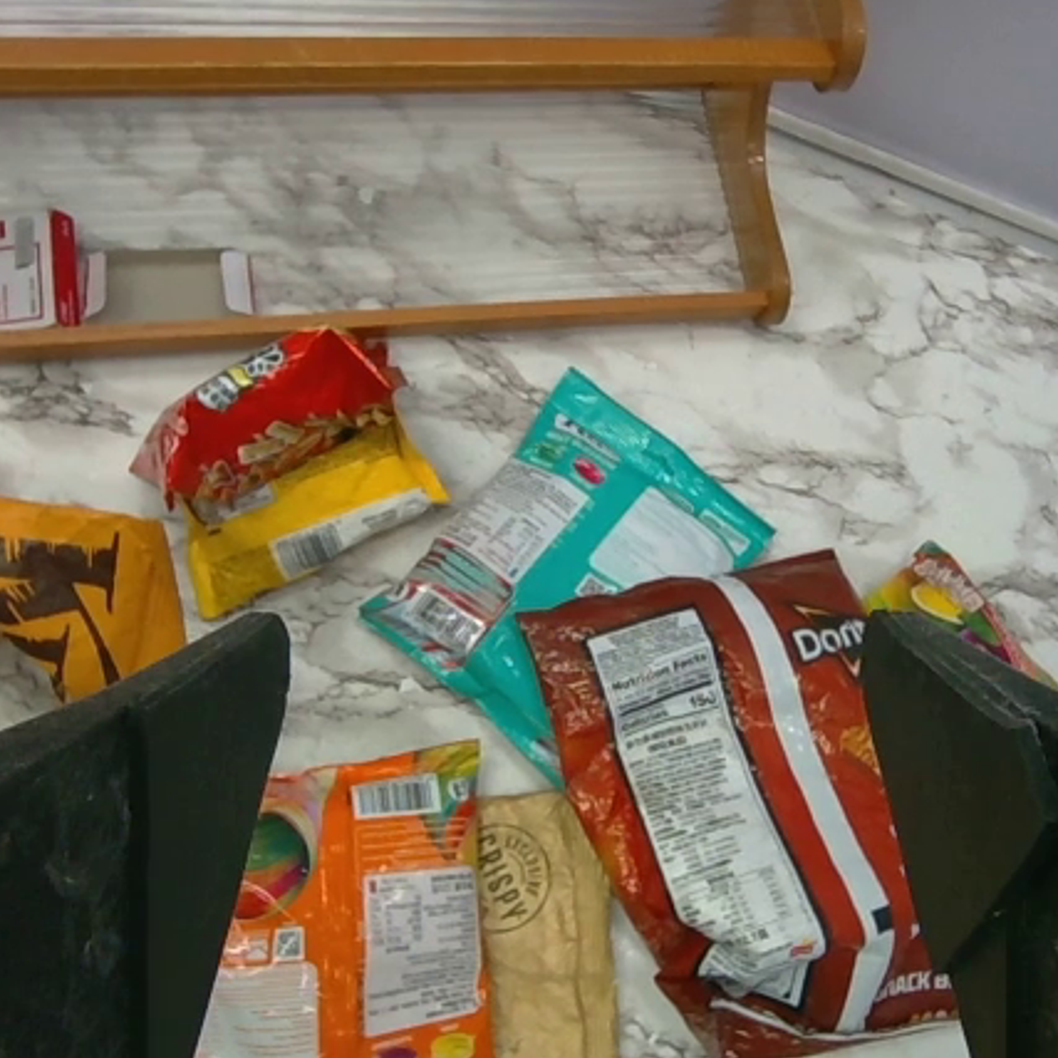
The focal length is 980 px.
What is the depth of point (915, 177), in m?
0.624
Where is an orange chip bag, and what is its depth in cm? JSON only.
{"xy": [353, 984], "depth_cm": 37.4}
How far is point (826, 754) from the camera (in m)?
0.431
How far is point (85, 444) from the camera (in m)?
0.480
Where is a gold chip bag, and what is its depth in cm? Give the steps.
Pixel: (375, 479)
Endpoints: (192, 568), (422, 456)
Apparent span = sqrt((422 - 192)^2 + (568 - 456)^2) = 256 px
Actual span ≈ 11.8 cm
Depth = focal length * actual span / apparent span = 980 * 11.8 / 256 = 45.2 cm
